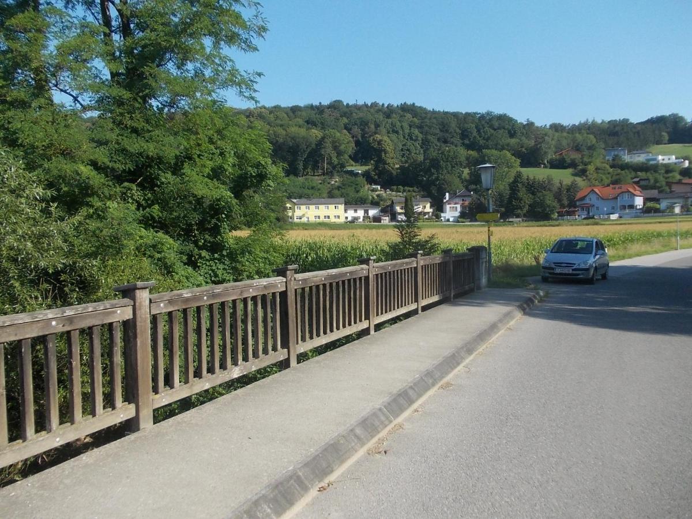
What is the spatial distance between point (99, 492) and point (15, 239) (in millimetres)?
3166

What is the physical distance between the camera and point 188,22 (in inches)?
497

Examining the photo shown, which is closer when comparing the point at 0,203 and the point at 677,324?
the point at 0,203

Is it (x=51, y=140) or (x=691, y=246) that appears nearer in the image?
(x=51, y=140)

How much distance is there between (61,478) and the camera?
3.89 m

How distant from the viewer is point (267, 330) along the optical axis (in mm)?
6586

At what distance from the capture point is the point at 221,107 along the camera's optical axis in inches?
547

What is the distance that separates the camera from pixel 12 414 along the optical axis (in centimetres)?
612

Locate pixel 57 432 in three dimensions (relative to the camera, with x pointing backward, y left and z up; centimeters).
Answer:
(-415, 201, -120)

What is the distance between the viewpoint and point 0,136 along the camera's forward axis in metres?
10.6

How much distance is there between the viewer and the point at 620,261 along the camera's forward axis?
33.3 meters

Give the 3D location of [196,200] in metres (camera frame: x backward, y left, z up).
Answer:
(-13.49, 3.37, 1.34)

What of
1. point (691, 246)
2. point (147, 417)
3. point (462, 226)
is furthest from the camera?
point (462, 226)

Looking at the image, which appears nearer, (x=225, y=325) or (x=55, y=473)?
(x=55, y=473)

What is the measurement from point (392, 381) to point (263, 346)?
1513mm

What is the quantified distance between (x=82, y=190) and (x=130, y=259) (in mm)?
3245

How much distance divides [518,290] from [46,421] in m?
14.0

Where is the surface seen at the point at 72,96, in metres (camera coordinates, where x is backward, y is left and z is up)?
(-12.09, 5.54, 3.31)

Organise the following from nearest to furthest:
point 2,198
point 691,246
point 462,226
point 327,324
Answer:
point 2,198 → point 327,324 → point 691,246 → point 462,226

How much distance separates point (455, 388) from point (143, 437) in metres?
3.56

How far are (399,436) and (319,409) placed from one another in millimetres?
779

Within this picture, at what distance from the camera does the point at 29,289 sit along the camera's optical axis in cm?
628

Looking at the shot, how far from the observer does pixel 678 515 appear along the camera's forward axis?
12.3 feet
